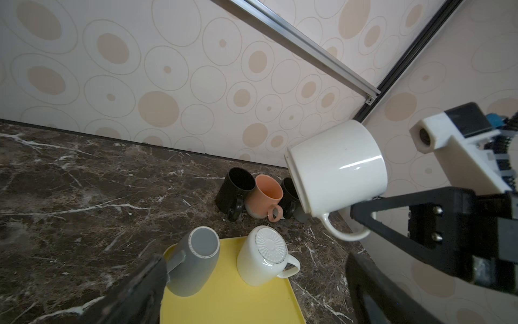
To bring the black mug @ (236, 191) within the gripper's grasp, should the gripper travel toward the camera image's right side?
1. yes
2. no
2.
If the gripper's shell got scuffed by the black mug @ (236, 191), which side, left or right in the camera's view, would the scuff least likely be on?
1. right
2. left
1.
